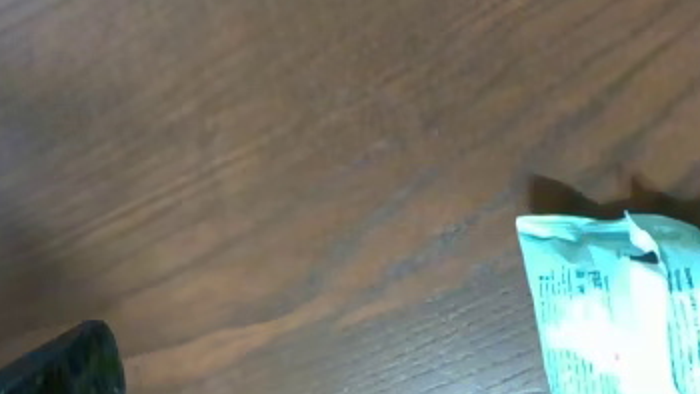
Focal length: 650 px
Can you see whether the spot at (x=19, y=211) or the pale green packet near (x=649, y=347) is farther from the camera? Reply in plain English.
Answer:
The spot at (x=19, y=211) is the farther one.
Tell me the distance between the camera and the spot at (x=99, y=177). [m] Reply in plain English.
Answer:
I'd say 0.328 m.
What depth does the camera see the spot at (x=67, y=111) at (m)? Reply in plain English.
Answer:
About 0.333 m from the camera.
How far is the spot at (x=639, y=89) from where the picture was taken (m)? Reply in plain English.
Answer:
Depth: 0.231 m.
What distance separates the spot at (x=561, y=135) from the camera (m)? Reply in plain English.
Answer:
0.243 m, roughly.
What is the distance between the camera and the spot at (x=335, y=79) (m)? Reply in plain English.
Answer:
Somewhere near 0.278 m.
Range to the spot at (x=699, y=177) (m)? Reply in plain English.
Answer:
Approximately 0.225 m.
